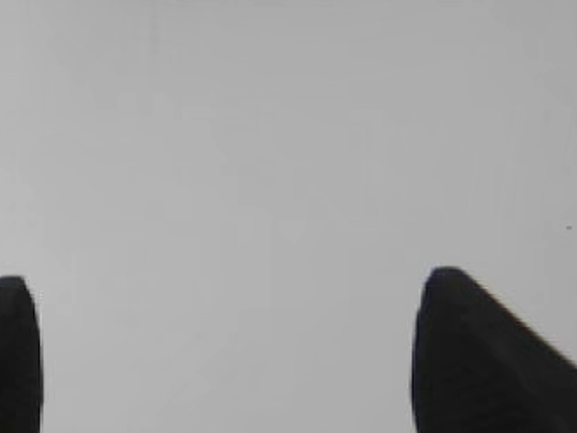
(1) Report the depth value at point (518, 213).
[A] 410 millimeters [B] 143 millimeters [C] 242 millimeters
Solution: [A]
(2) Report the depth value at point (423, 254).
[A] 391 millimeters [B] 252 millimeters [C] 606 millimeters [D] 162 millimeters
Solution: [A]
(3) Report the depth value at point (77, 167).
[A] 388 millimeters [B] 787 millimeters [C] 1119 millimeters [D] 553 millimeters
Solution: [A]
